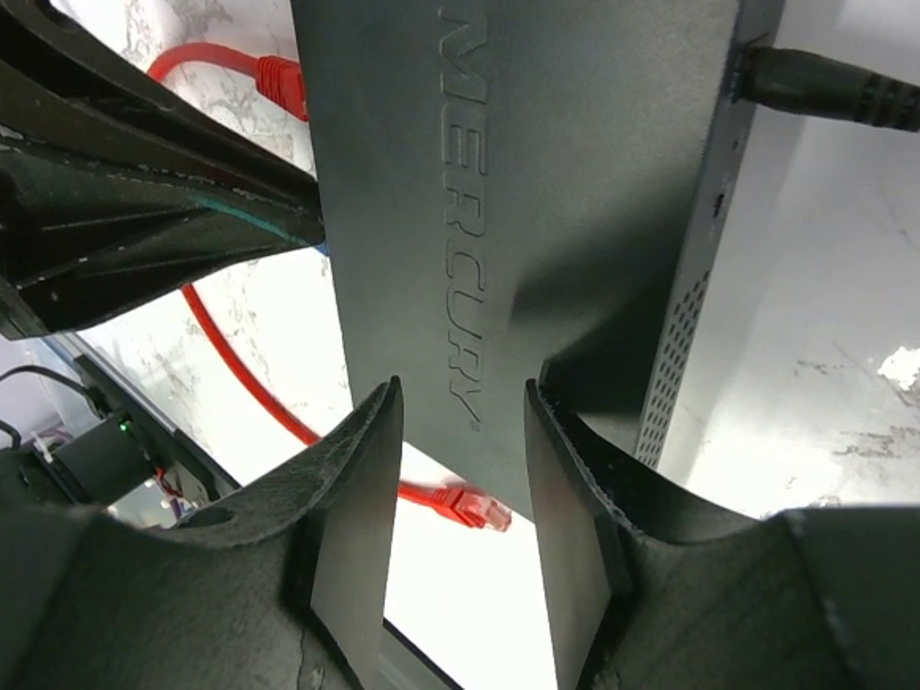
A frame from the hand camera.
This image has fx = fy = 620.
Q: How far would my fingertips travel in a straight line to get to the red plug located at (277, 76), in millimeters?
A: roughly 102 mm
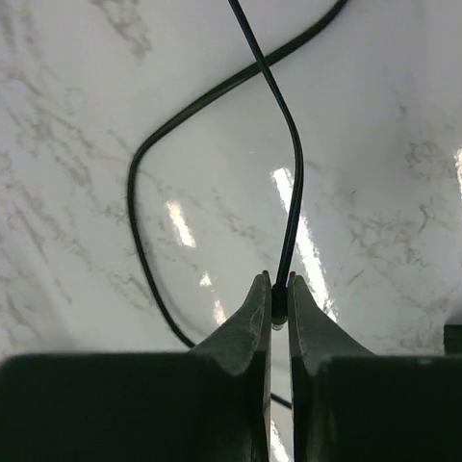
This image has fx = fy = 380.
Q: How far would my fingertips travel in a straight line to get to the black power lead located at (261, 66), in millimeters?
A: roughly 102 mm
